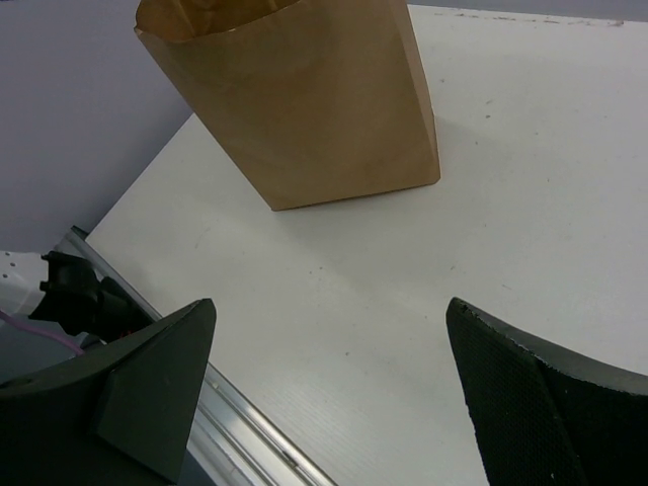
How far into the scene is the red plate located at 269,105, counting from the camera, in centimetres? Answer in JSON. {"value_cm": null}
What's the distance from my viewpoint to the metal rail located at 253,435, in centimetres? Answer in JSON. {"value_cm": 45.8}
Can you see the bag? Answer in JSON. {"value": true}
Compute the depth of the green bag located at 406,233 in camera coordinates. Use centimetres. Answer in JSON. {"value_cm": null}
